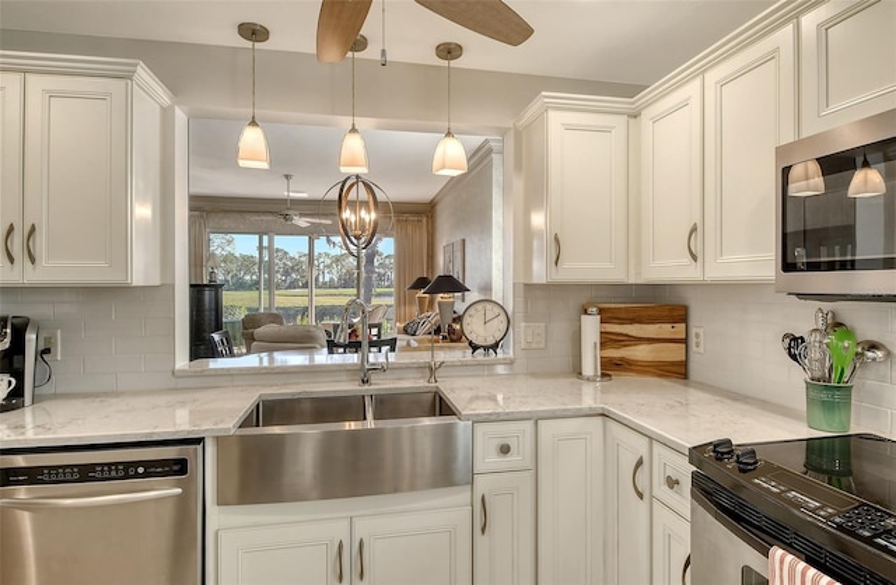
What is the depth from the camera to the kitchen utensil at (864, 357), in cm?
142.2
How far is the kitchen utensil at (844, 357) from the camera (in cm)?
143.1
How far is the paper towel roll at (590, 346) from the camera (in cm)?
218.8
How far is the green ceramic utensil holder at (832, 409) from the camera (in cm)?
141.8
